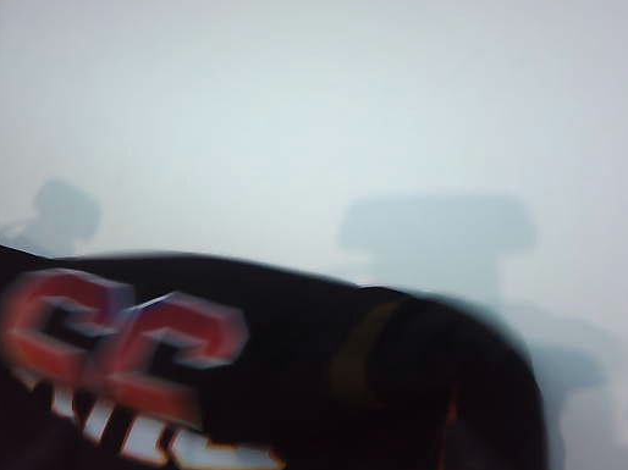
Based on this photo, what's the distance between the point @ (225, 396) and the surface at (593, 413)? They're about 15.3 centimetres apart.
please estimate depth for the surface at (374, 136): Around 29.4 centimetres.
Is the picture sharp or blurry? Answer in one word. Blurry
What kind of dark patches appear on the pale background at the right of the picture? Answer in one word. Shadows
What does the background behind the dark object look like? It is a plain, pale, whitish surface.
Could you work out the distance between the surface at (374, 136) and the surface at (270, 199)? That's roughly 7.0 centimetres.
